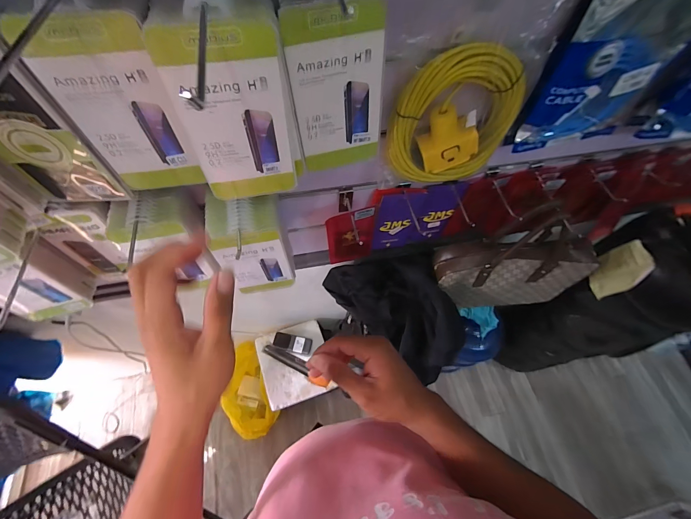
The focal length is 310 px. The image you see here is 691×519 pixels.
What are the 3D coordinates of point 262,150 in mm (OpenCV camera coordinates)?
(-81, -107, 302)

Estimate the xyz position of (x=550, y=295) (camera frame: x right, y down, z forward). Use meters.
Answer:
(0.530, 0.093, 0.799)

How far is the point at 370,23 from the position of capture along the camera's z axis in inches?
9.97

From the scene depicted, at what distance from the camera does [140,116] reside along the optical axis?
0.910ft

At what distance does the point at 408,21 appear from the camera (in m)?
0.301

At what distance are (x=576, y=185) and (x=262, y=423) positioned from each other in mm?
1130

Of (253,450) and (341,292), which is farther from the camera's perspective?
(253,450)

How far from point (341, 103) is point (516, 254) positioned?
0.536 m

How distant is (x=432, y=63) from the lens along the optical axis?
0.331m

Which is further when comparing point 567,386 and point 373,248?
point 567,386

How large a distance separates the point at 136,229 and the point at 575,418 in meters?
1.692

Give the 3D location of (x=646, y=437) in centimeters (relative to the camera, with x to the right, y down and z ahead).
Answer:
(124.7, 73.7, 128.2)

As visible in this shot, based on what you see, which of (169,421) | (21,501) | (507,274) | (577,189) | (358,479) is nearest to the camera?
(169,421)

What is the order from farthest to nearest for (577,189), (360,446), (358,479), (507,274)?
1. (507,274)
2. (577,189)
3. (360,446)
4. (358,479)

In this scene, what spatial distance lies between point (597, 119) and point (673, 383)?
1628 millimetres

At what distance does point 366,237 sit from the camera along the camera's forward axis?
59.8 cm

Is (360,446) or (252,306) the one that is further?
(252,306)

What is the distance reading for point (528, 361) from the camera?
1265mm

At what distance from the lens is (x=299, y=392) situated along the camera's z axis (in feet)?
3.402

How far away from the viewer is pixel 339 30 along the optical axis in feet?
0.829

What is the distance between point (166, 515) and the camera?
25.8 cm

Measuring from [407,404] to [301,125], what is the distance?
30.9 cm

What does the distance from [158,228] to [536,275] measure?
735 mm
